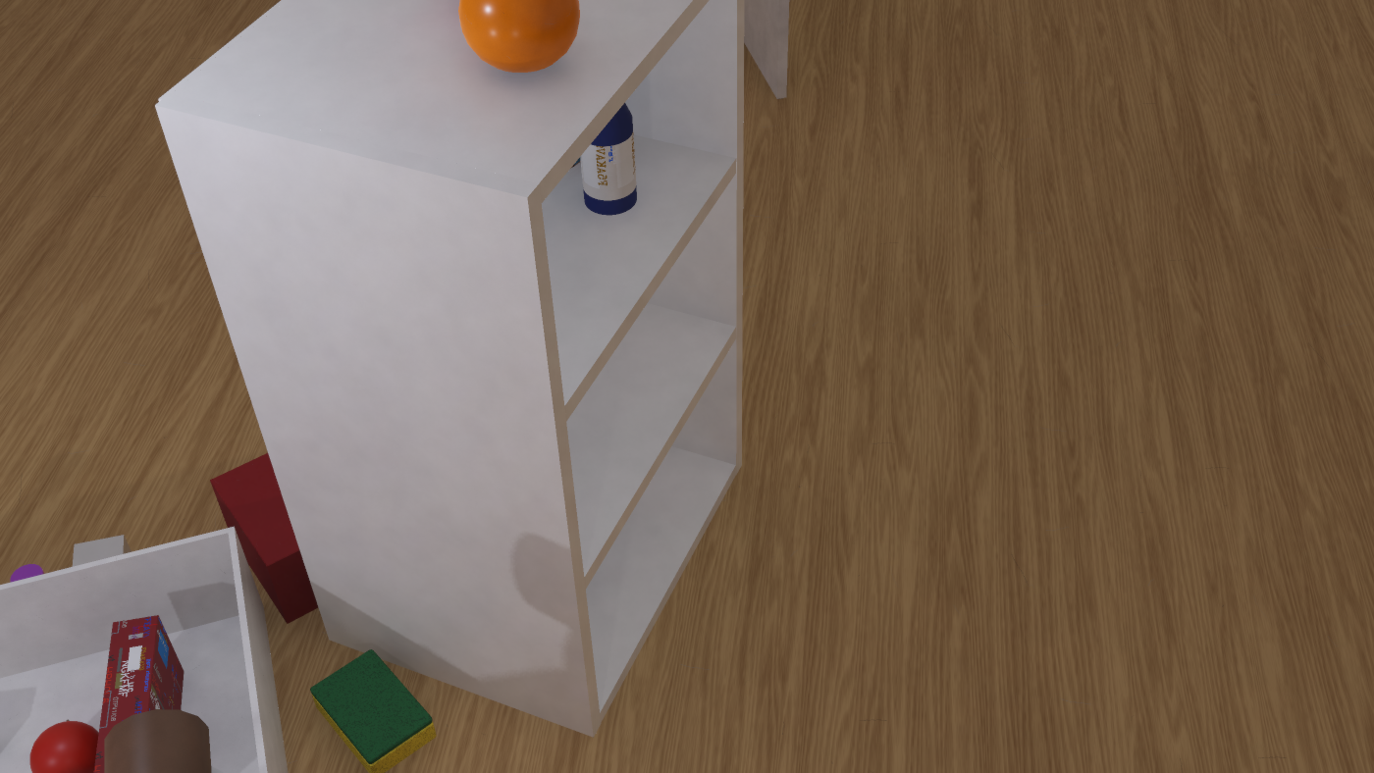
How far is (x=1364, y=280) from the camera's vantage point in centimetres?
172.8

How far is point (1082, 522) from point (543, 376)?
708 millimetres

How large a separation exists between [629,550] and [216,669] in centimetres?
40.7

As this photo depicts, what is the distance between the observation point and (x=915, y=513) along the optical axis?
4.848 ft

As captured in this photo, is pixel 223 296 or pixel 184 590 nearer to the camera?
pixel 223 296

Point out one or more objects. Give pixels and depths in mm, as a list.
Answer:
- sponge [373, 712]: 1283 mm

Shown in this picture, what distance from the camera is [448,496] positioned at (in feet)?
3.72

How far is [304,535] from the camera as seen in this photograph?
1.26 meters

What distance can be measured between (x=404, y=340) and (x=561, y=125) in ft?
0.66

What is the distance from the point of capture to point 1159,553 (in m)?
1.43

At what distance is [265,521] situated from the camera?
1371 mm

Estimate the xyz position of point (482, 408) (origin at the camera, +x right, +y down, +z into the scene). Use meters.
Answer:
(-0.148, 0.016, 1.039)

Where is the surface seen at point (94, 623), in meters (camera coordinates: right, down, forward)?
(-0.554, 0.222, 1.344)

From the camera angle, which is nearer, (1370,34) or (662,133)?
(662,133)

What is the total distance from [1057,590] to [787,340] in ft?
1.45

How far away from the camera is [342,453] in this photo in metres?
1.15

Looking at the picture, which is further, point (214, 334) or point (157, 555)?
point (214, 334)

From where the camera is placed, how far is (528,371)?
98.9 cm
